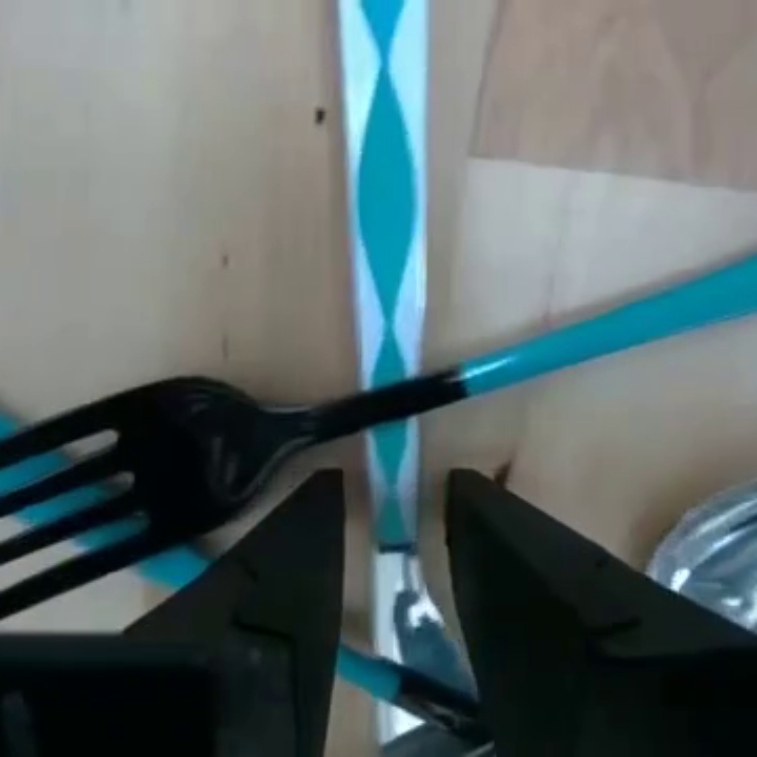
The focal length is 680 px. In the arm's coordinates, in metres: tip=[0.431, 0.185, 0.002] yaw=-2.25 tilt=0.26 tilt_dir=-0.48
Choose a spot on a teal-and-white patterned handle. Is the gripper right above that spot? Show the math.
Teal-and-white patterned handle: at (385, 211)
Where the gripper would land: (403, 495)
Offset right in the picture ≈ -0.003 m
Offset up in the picture ≈ 0.044 m
Picture right, in the arm's axes = (cos(yaw), sin(yaw)) = (cos(-2.25), sin(-2.25)) = (-0.628, -0.778)
Picture up, in the arm's axes = (-sin(yaw), cos(yaw)) = (0.778, -0.628)
Move = offset right * picture right + offset up * picture up = -0.003 * (-0.628, -0.778) + 0.044 * (0.778, -0.628) = (0.036, -0.025) m
Target = tip + move = (0.431, 0.185) + (0.036, -0.025) = (0.467, 0.160) m
Distance to move = sqrt(0.036^2 + (-0.025)^2) = 0.044 m
Lined up (within 0.02 m)? 0.044 >= 0.02, so no
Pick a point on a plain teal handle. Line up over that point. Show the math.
Plain teal handle: at (707, 316)
Where the gripper would land: (403, 495)
Offset right in the picture ≈ 0.044 m
Offset up in the picture ≈ 0.029 m
Picture right, in the arm's axes = (cos(yaw), sin(yaw)) = (cos(-2.25), sin(-2.25)) = (-0.628, -0.778)
Picture up, in the arm's axes = (-sin(yaw), cos(yaw)) = (0.778, -0.628)
Move = offset right * picture right + offset up * picture up = 0.044 * (-0.628, -0.778) + 0.029 * (0.778, -0.628) = (-0.005, -0.052) m
Target = tip + move = (0.431, 0.185) + (-0.005, -0.052) = (0.426, 0.133) m
Distance to move = sqrt((-0.005)^2 + (-0.052)^2) = 0.052 m
Lined up before moving (within 0.02 m)? 0.052 >= 0.02, so no
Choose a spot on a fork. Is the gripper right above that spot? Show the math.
Fork: at (205, 446)
Where the gripper would land: (403, 495)
Offset right in the picture ≈ -0.030 m
Offset up in the picture ≈ 0.009 m
Picture right, in the arm's axes = (cos(yaw), sin(yaw)) = (cos(-2.25), sin(-2.25)) = (-0.628, -0.778)
Picture up, in the arm's axes = (-sin(yaw), cos(yaw)) = (0.778, -0.628)
Move = offset right * picture right + offset up * picture up = -0.030 * (-0.628, -0.778) + 0.009 * (0.778, -0.628) = (0.026, 0.018) m
Target = tip + move = (0.431, 0.185) + (0.026, 0.018) = (0.457, 0.203) m
Distance to move = sqrt(0.026^2 + 0.018^2) = 0.032 m
Lined up (within 0.02 m)? 0.032 >= 0.02, so no
